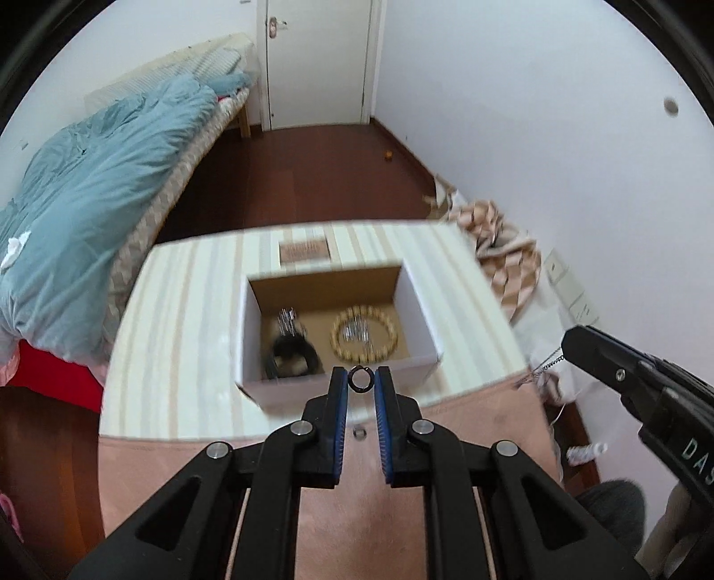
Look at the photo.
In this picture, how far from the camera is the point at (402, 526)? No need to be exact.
approximately 19 centimetres
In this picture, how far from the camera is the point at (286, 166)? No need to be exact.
approximately 145 centimetres
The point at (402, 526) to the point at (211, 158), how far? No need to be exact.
approximately 215 centimetres
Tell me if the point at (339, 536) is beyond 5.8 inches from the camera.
yes
